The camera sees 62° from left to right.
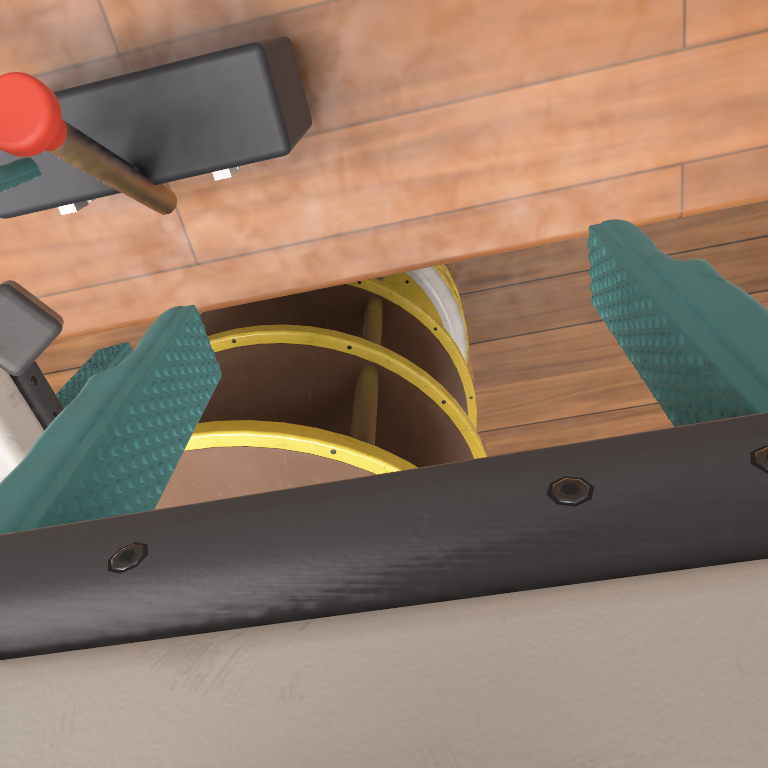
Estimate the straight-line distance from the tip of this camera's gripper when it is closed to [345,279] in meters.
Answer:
0.436

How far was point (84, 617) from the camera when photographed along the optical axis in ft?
0.221

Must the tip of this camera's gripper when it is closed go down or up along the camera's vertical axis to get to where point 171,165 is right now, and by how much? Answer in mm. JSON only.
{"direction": "up", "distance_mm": 125}

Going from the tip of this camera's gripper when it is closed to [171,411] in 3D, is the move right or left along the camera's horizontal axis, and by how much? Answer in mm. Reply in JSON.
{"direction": "left", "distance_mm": 55}

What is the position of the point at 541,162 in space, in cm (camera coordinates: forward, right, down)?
(55.4, 13.6, -19.1)

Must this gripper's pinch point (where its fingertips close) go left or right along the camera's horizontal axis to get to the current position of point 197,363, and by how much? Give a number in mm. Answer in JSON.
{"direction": "left", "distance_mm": 54}

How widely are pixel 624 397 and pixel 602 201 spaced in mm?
1142

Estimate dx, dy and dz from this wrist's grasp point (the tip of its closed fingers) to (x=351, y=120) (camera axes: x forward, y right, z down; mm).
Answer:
(356, -30, -199)

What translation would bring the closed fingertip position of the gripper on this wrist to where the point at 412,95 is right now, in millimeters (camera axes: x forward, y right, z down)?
(345, 21, -215)

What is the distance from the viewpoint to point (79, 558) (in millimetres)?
76

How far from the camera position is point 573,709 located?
47 millimetres

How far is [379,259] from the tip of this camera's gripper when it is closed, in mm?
426

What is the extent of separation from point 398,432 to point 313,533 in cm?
80.5

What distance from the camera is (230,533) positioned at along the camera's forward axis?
0.243 feet

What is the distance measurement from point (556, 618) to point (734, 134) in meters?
0.605

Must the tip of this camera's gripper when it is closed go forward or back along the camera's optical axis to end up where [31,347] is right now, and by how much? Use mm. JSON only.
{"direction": "forward", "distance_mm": 34}

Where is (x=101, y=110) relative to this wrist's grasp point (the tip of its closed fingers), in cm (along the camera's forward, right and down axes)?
(23.5, -18.7, -15.6)

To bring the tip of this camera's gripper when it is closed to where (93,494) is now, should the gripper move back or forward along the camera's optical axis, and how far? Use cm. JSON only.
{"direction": "back", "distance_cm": 6.4}

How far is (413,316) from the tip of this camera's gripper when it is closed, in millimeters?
860

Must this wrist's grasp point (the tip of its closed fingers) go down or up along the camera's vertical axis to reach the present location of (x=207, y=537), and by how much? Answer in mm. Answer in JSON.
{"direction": "down", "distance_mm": 41}
